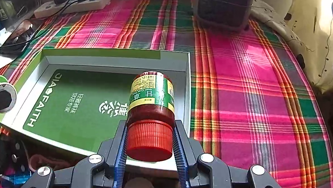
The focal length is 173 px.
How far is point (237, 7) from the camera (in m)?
0.272
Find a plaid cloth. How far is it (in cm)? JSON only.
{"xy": [247, 90], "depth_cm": 21.7}
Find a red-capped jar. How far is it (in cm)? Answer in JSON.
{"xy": [151, 110], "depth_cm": 10.1}
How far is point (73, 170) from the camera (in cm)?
6.8
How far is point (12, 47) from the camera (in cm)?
30.9
